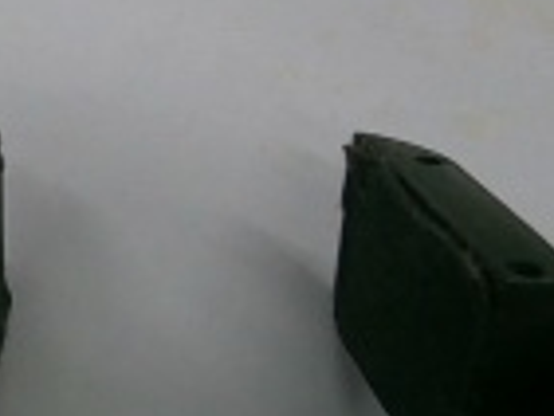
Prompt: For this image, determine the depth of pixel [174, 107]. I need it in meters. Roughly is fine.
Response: It's about 0.13 m away.

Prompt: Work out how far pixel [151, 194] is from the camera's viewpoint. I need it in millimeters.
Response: Its depth is about 118 mm.

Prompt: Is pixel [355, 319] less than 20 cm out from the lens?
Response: Yep

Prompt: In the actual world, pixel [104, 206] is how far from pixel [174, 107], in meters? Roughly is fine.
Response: Just about 0.02 m.

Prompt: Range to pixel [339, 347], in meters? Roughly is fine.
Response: Maybe 0.11 m.

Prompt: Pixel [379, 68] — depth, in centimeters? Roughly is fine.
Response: The camera is 14 cm from pixel [379, 68].

